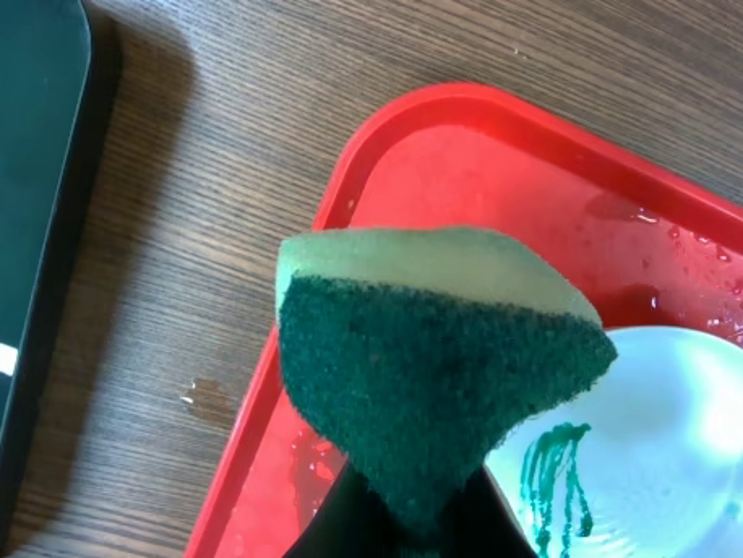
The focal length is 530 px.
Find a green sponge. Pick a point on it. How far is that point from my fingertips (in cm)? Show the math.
Where the fingertips would meet: at (412, 454), depth ≈ 9.5 cm
Green sponge: at (442, 339), depth ≈ 6.6 cm
Forward = object depth − fingertip depth = 6.6 − 9.5 = -2.9 cm
Right of the fingertips ≈ 0.4 cm
Down from the fingertips ≈ -2.5 cm
Straight-line distance = √(forward² + right² + down²) = √((-2.9)² + 0.4² + (-2.5)²) = 3.8 cm
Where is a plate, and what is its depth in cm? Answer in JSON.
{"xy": [651, 471], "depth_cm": 25.2}
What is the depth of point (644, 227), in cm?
22.5
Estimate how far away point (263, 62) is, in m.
0.192
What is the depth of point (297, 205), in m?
0.207
